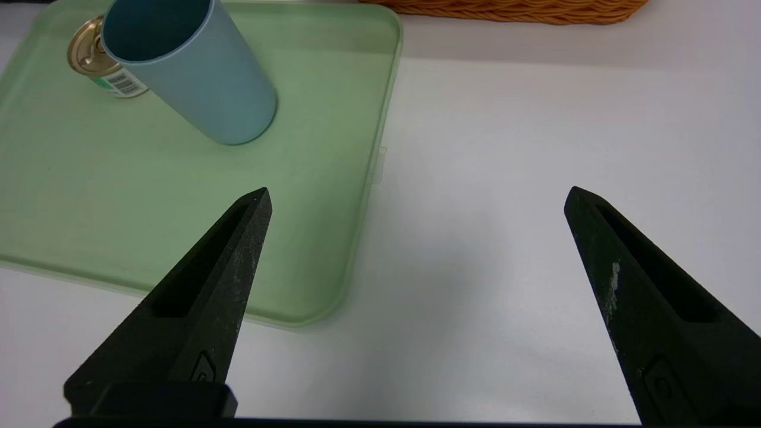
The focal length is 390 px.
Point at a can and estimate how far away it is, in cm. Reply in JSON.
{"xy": [98, 65], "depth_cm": 32.0}
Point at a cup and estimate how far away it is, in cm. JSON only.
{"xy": [191, 72], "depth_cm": 22.6}
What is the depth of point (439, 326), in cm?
24.5
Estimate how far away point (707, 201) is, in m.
0.245
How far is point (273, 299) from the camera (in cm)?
26.6
